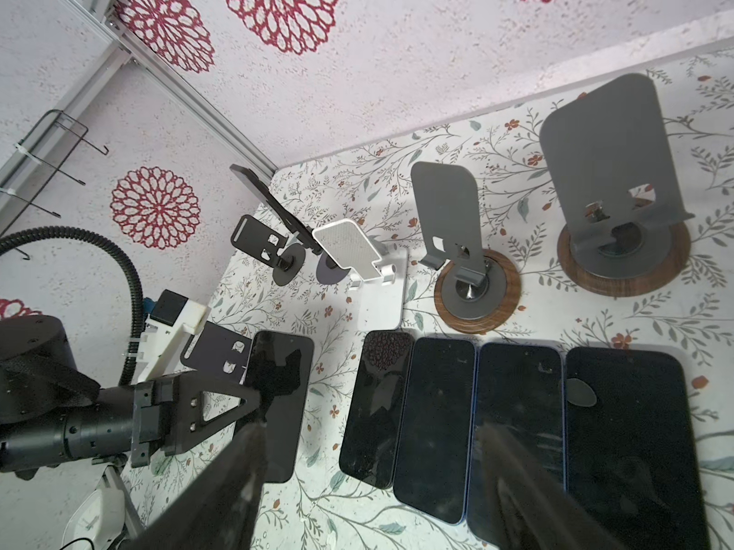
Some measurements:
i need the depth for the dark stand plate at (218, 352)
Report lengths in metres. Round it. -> The dark stand plate at (218, 352) sits about 0.43 m away.
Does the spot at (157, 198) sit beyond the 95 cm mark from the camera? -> no
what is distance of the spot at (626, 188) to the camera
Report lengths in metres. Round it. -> Approximately 0.21 m.
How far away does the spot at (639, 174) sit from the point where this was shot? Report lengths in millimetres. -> Around 207 mm.
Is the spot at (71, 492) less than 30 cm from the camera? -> no
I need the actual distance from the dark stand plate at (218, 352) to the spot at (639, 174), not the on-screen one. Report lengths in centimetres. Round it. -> The distance is about 48 cm.
